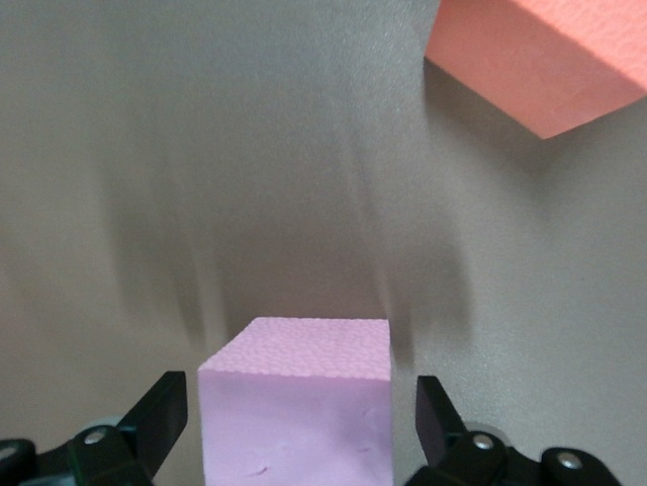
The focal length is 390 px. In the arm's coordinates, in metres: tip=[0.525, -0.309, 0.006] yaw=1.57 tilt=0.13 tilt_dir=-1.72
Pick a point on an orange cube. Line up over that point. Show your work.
Orange cube: at (531, 57)
Where the gripper would land: (302, 395)
Error right in the image ≈ 0.077 m
Error up in the image ≈ 0.120 m
Image right, in the arm's axes = (cos(yaw), sin(yaw)) = (cos(1.57), sin(1.57)) = (0.001, 1.000)
Image up, in the arm's axes = (-sin(yaw), cos(yaw)) = (-1.000, 0.001)
Move = error right × image right + error up × image up = 0.077 × (0.001, 1.000) + 0.120 × (-1.000, 0.001) = (-0.120, 0.077) m
New position = tip + move = (0.525, -0.309) + (-0.120, 0.077) = (0.405, -0.232) m
Distance to move = √((-0.120)² + 0.077²) = 0.143 m
Lined up before the move (within 0.02 m)? 0.143 ≥ 0.02, so no
